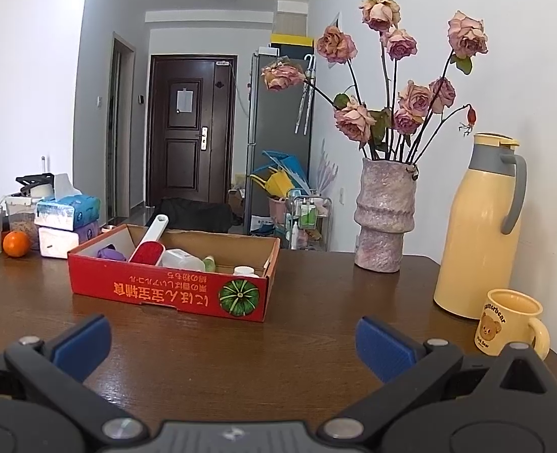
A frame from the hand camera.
The point at column 314, row 26 is how far from the camera in m? Roughly is fine.
Answer:
3.2 m
the depth at the point at column 15, row 51 in m? Roughly is fine.
Answer:
2.4 m
Judge whether the point at column 377, row 33 lies more than 0.8 m away from the camera.
Answer:
Yes
Distance of the point at column 482, row 113 from the lens in m? Roughly is fine.
Answer:
0.8 m
Tell me the distance from the camera to the point at column 23, row 30. Use m. Roughly is fine.
Answer:
2.3 m
